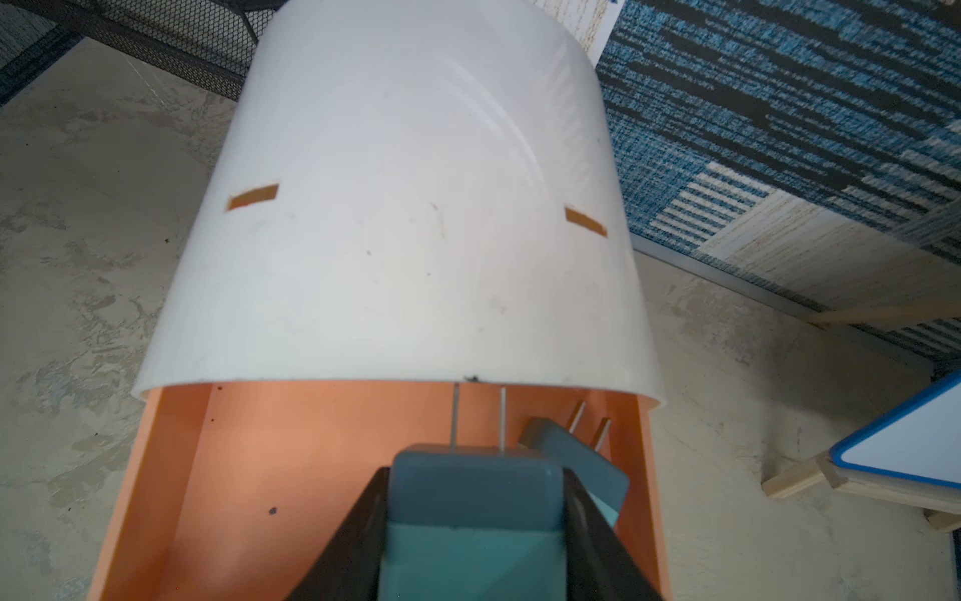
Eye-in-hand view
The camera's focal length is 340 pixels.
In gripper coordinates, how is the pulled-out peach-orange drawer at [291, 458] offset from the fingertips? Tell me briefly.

Go 0.081 meters left, 0.036 meters down and 0.039 meters forward.

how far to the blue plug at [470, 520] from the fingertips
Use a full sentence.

The blue plug at [470, 520] is located 0.014 meters from the end effector's fingertips.

